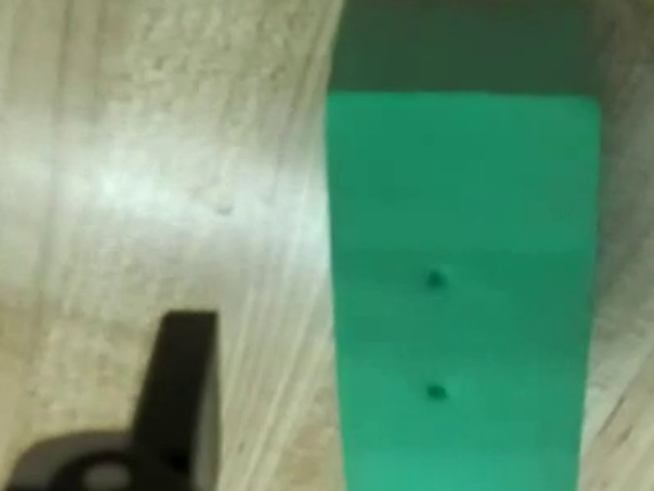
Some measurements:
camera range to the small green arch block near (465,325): 7.0 inches
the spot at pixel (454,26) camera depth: 7.0 inches
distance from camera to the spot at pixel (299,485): 9.8 inches
